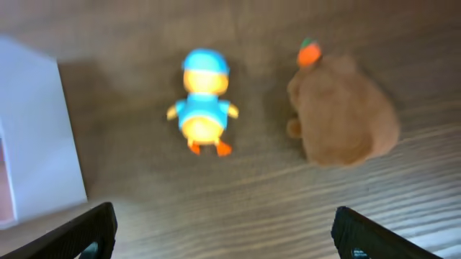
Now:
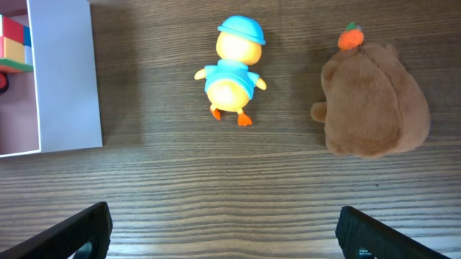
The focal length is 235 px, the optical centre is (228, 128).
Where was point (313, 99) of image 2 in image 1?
[287, 117]
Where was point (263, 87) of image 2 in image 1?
[236, 113]
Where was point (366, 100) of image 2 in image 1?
[333, 112]
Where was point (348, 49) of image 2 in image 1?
[307, 65]
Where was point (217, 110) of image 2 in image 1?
[194, 145]
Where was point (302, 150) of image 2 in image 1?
[286, 168]
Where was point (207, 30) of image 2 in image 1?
[173, 68]
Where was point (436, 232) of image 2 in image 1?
[436, 226]
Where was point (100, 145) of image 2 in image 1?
[84, 198]
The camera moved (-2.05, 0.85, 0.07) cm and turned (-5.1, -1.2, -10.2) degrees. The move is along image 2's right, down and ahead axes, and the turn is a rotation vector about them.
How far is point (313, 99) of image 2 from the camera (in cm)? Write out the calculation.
Match in image 1: (287, 117)
Lens distortion: small
Without the rotation = (287, 117) rotated by (5.1, 1.2, 10.2) degrees = (296, 107)
Parallax in x = 296 − 313 = -17 px
Pixels from centre = 296 − 228 = 68 px
Depth = (focal length × move right − pixels from centre × move ahead) ÷ parallax = (235 × (-2.05) − 68 × 0.07) ÷ (-17) = (-481.75 − 4.76) ÷ (-17) = -486.51 ÷ (-17) = 28.6 cm
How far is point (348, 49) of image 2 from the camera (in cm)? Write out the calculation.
Match in image 1: (307, 65)
Lens distortion: small
Without the rotation = (307, 65) rotated by (5.1, 1.2, 10.2) degrees = (327, 58)
Parallax in x = 327 − 348 = -21 px
Pixels from centre = 327 − 228 = 99 px
Depth = (focal length × move right − pixels from centre × move ahead) ÷ parallax = (235 × (-2.05) − 99 × 0.07) ÷ (-21) = (-481.75 − 6.93) ÷ (-21) = -488.68 ÷ (-21) = 23.3 cm
